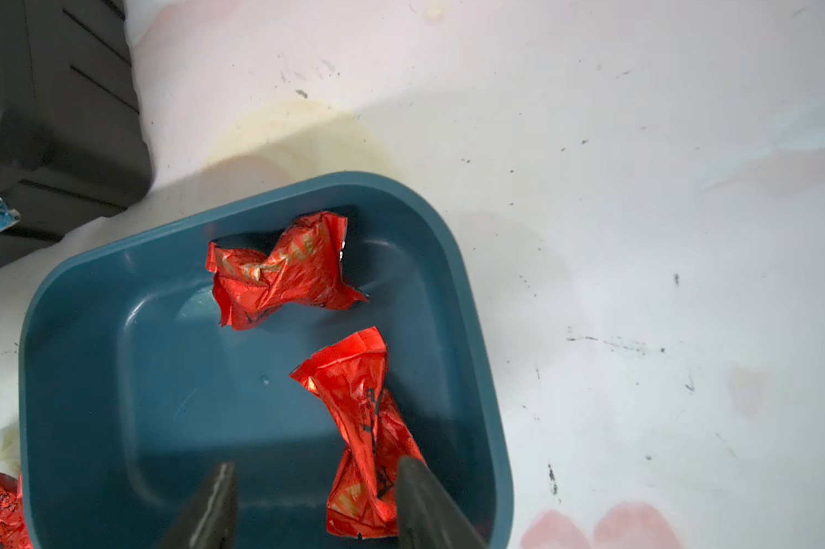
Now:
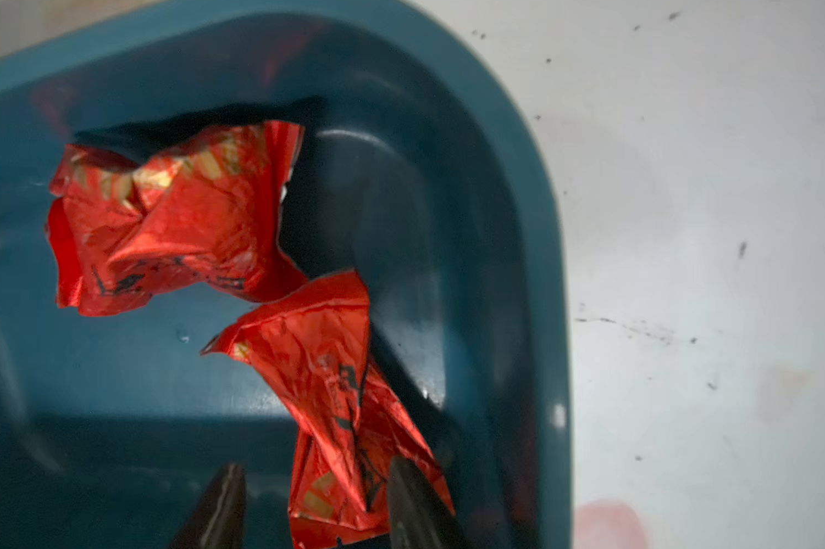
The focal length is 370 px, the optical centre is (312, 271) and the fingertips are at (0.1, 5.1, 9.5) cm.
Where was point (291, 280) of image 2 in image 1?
[352, 297]
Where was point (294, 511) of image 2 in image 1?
[331, 506]
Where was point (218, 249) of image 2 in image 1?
[310, 293]
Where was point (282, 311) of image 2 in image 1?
[334, 357]
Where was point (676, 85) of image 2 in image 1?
[595, 179]
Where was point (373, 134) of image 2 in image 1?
[394, 243]
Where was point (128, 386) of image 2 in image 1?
[222, 423]
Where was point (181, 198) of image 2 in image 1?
[288, 273]
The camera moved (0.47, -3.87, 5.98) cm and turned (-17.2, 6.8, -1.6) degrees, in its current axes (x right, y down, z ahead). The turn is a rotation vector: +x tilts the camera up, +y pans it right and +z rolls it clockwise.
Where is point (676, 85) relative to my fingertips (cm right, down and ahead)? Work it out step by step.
Same point in image 1: (595, 179)
Lens distortion: small
With the camera's turn undone = (595, 179) rotated by (17.2, -6.8, 1.6) degrees = (564, 70)
Shift in x = 564 - 676 = -112 px
Pixels from centre = 564 - 312 = 252 px
Depth = (focal length * move right - pixels from centre * move ahead) / shift = (370 * 0.47 - 252 * 5.98) / (-112) = (173.9 - 1506.96) / (-112) = -1333.06 / (-112) = 11.9 cm
Right of the camera ~ 11.8 cm
Down from the camera ~ -5.6 cm
Offset = (right, down, depth) - fingertips = (11.8, -5.6, 11.9) - (0.1, 5.1, 9.5) = (11.7, -10.7, 2.4) cm
Would closing now pinch that exact spot? no
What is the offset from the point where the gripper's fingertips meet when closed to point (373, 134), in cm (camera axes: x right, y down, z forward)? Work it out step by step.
Same point in image 1: (394, 243)
Lens distortion: small, but non-square pixels can throw off triangulation
Depth ~ 13.1 cm
Right of the camera ~ 2.2 cm
Down from the camera ~ -4.5 cm
Offset = (right, down, depth) - fingertips = (2.2, -4.5, 13.1) - (0.1, 5.1, 9.5) = (2.1, -9.6, 3.6) cm
Would closing now pinch that exact spot? no
